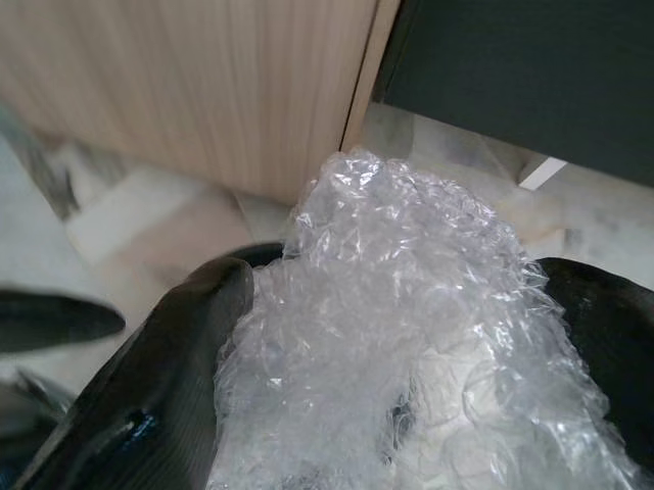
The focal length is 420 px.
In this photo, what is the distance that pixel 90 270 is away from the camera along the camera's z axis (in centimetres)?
74.1

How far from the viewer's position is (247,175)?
2.251ft

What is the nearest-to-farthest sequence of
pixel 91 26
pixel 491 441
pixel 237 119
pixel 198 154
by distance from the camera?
pixel 491 441 < pixel 91 26 < pixel 237 119 < pixel 198 154

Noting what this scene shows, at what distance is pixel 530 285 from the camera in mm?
80

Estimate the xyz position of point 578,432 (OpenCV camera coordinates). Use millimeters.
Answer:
(42, 32, 69)

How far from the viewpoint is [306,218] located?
0.099 meters

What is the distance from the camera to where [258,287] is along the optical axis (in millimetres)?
90

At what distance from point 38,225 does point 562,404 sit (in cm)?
89.6

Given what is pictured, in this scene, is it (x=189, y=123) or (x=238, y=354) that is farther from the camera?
(x=189, y=123)

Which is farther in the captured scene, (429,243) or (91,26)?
(91,26)

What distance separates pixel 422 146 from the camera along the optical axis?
0.889 m

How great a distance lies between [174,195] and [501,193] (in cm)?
67.0

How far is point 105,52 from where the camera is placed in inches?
18.55

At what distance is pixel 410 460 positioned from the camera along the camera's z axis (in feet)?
0.253

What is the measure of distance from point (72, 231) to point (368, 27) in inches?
26.33

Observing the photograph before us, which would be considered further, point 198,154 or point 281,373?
point 198,154

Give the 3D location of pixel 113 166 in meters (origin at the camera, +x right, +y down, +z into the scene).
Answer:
(-0.422, -0.145, 0.813)

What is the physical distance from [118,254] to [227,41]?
1.655 ft

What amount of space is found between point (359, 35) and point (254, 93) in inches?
6.09

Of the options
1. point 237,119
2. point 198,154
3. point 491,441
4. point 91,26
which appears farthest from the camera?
point 198,154

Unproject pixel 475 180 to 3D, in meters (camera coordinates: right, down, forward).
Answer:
(0.313, -0.128, 0.876)

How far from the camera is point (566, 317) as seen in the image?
7.6cm

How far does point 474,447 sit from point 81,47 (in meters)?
0.570
